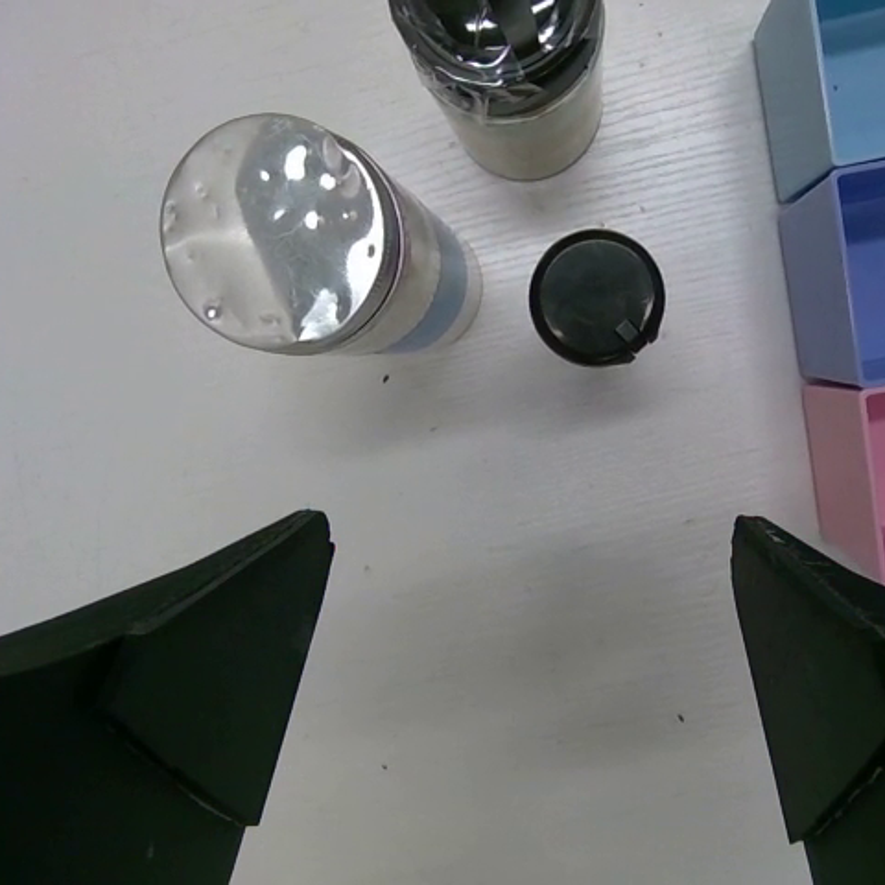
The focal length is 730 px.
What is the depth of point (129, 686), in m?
0.083
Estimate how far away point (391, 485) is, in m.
0.336
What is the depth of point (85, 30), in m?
0.314
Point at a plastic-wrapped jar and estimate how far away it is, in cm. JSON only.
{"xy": [297, 249], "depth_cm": 17.4}
